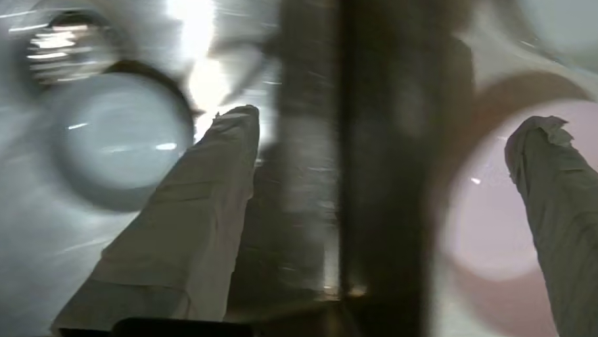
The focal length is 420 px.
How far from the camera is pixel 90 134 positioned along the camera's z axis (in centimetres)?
43.4

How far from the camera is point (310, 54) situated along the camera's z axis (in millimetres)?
442

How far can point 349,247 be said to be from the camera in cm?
45.7

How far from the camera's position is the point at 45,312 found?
46.4 cm

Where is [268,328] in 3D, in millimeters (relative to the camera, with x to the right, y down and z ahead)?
(-31, 168, 460)

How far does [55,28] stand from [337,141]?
0.950 feet

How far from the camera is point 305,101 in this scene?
1.483ft

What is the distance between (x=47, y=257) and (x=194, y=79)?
0.231m

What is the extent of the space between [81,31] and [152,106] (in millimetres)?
91

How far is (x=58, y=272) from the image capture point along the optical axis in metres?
0.459

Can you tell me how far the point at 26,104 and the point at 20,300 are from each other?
0.645 ft

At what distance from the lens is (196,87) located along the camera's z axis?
17.18 inches

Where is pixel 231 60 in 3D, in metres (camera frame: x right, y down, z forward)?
(-0.067, -0.110, 0.436)

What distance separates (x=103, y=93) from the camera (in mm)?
426

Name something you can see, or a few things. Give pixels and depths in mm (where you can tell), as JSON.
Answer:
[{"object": "pink bowl", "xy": [516, 224]}, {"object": "blue-grey bowl", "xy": [121, 138], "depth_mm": 436}]
